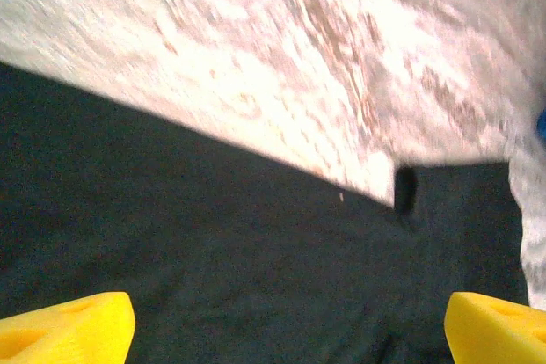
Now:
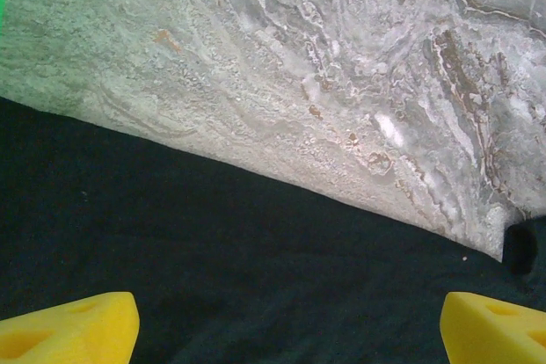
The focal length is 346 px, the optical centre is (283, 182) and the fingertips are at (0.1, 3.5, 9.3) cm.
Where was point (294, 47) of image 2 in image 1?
out of view
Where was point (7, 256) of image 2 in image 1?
out of view
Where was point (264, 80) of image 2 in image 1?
[112, 11]
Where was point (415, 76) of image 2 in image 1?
[278, 24]
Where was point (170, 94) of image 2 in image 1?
[9, 15]
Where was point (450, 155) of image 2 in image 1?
[322, 100]
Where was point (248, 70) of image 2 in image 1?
[94, 1]
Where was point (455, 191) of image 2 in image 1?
[330, 135]
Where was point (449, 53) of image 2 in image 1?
[313, 6]
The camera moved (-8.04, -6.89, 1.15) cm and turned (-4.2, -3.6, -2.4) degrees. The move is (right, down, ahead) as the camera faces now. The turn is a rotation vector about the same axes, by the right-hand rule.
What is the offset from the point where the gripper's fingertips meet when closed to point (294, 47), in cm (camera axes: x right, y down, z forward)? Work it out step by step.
Match in image 1: out of view, so can't triangulate
Depth ≈ 21.4 cm
Right of the camera = (x - centre x) × depth / focal length = (294 - 283) × 21.4 / 346 = 0.7 cm
Down from the camera = (y - centre y) × depth / focal length = (47 - 182) × 21.4 / 346 = -8.3 cm
From the fingertips = (right, down, depth) - fingertips = (0.7, -8.3, 21.4) - (0.1, 3.5, 9.3) = (0.6, -11.8, 12.1) cm
Between the fingers? no
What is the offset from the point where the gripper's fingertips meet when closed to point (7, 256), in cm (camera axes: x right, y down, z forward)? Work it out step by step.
Match in image 1: out of view, so can't triangulate
Depth ≈ 16.0 cm
Right of the camera ≈ -13.0 cm
Down from the camera ≈ 3.5 cm
From the fingertips = (right, down, depth) - fingertips = (-13.0, 3.5, 16.0) - (0.1, 3.5, 9.3) = (-13.1, 0.0, 6.7) cm
Between the fingers? no
